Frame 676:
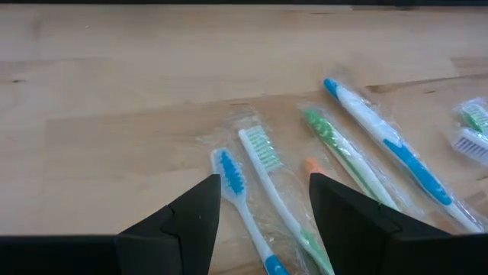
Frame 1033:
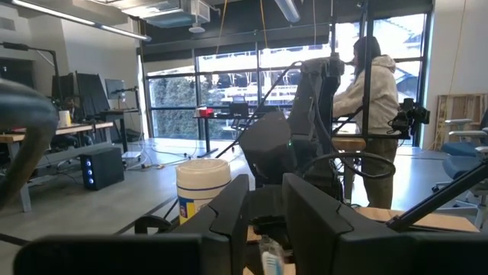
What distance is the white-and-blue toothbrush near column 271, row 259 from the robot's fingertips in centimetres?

20.7 centimetres

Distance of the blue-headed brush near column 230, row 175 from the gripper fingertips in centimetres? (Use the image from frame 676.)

4.3 centimetres

